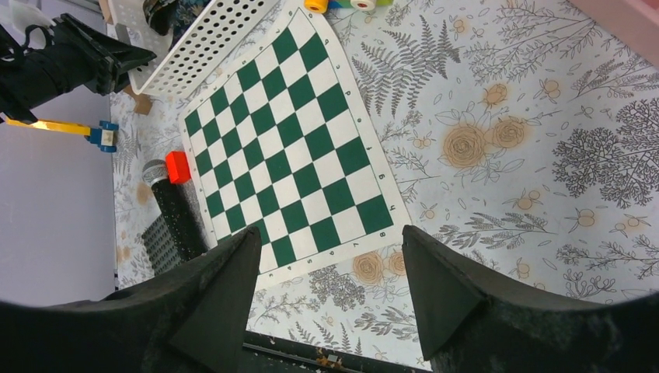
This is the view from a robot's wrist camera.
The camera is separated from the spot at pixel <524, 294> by 7 cm.
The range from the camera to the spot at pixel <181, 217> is 55 cm.
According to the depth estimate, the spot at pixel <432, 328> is 11 cm from the camera.
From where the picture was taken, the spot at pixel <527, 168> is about 31 cm away.
